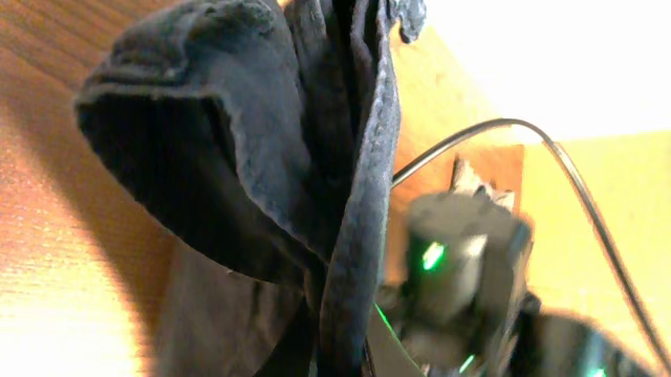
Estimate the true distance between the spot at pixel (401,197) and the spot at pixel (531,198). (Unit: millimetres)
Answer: 657
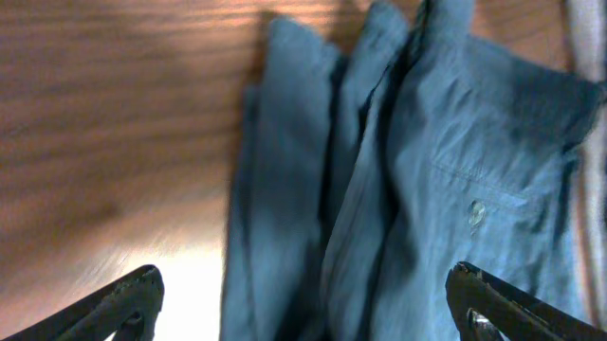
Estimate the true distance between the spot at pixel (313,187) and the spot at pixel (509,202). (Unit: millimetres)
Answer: 148
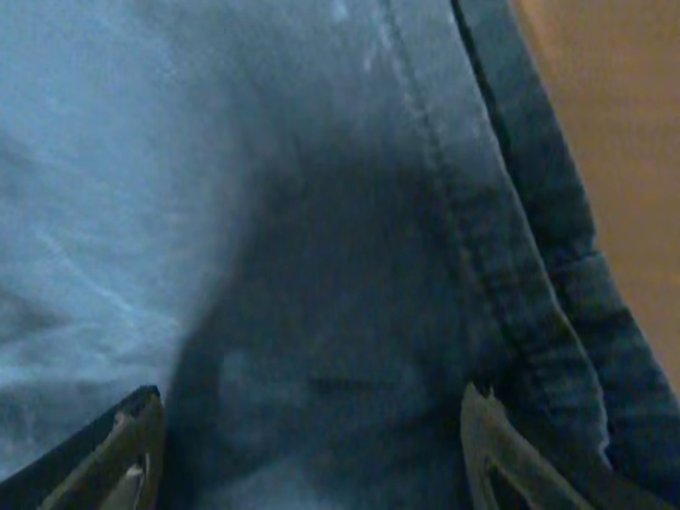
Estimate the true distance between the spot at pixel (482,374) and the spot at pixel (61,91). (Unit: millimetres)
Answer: 113
